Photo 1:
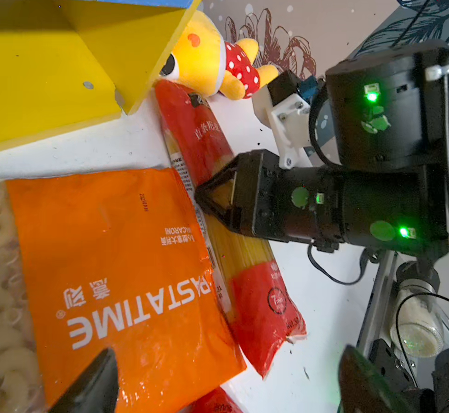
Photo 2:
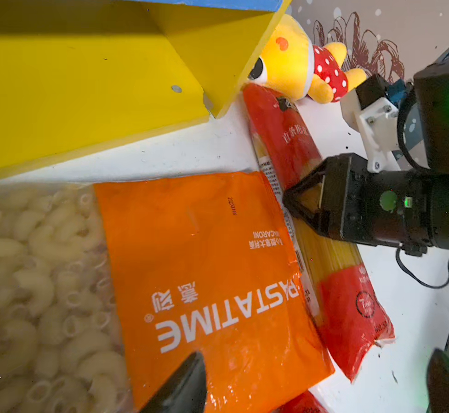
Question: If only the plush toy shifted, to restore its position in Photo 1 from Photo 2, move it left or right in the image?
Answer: left

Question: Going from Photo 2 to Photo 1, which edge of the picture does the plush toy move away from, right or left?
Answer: right

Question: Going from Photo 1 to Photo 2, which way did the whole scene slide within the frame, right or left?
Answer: right

